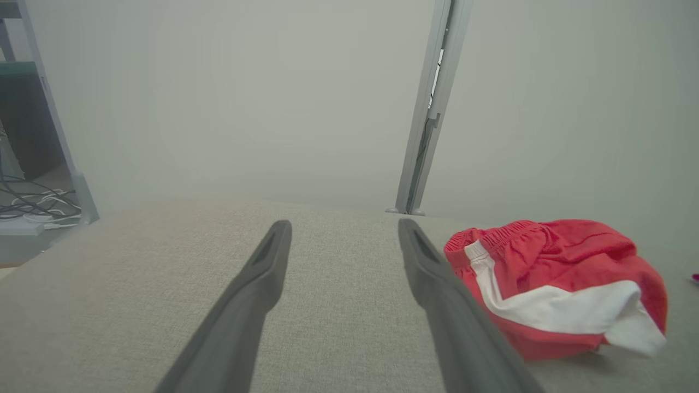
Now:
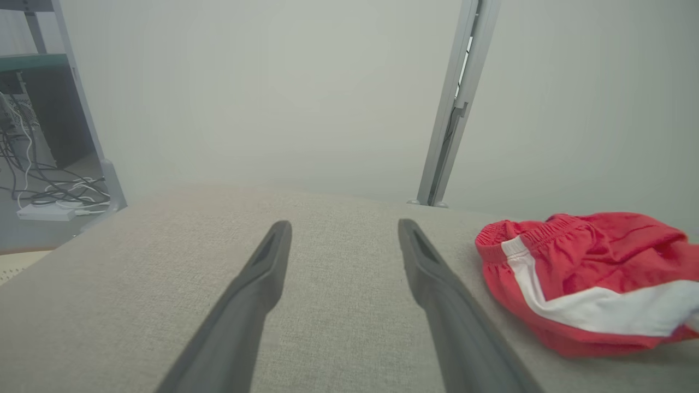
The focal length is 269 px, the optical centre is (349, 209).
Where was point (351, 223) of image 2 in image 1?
[326, 233]
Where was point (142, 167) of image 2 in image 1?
[115, 178]
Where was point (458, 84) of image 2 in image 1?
[431, 95]
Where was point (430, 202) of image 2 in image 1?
[408, 210]
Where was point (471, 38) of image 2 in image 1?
[441, 51]
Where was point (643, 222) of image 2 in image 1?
[599, 230]
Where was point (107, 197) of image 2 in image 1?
[78, 210]
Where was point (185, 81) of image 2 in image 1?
[159, 91]
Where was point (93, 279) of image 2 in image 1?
[57, 298]
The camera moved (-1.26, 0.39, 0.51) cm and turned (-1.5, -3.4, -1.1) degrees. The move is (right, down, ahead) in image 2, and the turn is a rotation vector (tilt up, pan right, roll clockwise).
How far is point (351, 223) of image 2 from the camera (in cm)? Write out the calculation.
Match in image 1: (326, 233)
Lens distortion: small
Without the rotation = (326, 233) rotated by (1.5, 3.4, 1.1) degrees = (342, 226)
Parallax in x = 342 - 351 = -9 px, too small to triangulate
Estimated depth ≈ 35.6 cm
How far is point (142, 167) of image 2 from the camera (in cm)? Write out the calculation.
Match in image 1: (115, 178)
Lens distortion: too large to triangulate
Estimated depth ≈ 79.0 cm
